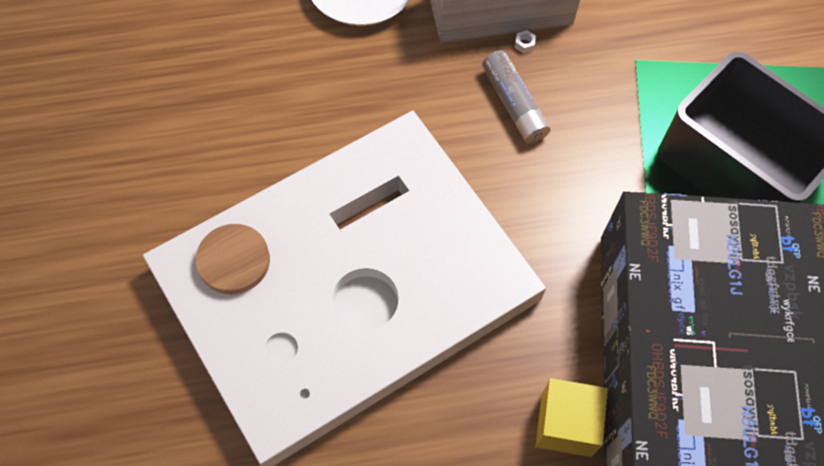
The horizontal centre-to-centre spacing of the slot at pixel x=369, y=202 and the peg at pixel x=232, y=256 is 8.8 centimeters.
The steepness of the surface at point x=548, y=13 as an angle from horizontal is 90°.
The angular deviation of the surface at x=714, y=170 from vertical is 0°.
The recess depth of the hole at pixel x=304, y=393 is 0.5 centimeters.
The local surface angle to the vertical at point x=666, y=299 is 90°.
